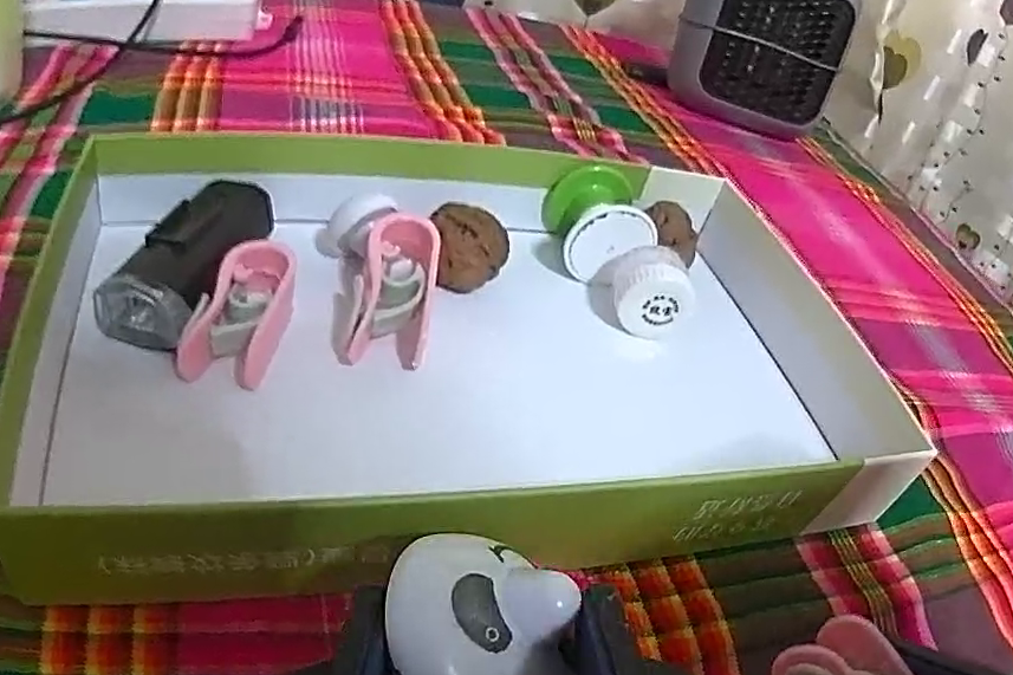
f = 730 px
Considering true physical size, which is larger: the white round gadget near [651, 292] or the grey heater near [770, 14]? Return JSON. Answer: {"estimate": "grey heater"}
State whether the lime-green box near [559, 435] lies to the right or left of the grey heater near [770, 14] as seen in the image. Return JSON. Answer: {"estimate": "left"}
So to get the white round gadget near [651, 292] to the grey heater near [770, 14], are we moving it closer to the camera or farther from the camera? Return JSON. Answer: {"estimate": "farther"}
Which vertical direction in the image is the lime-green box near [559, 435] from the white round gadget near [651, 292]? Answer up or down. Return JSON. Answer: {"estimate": "down"}
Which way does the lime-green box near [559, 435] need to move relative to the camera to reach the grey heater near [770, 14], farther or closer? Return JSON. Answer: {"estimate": "farther"}
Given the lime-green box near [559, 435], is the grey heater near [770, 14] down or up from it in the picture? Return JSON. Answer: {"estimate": "up"}
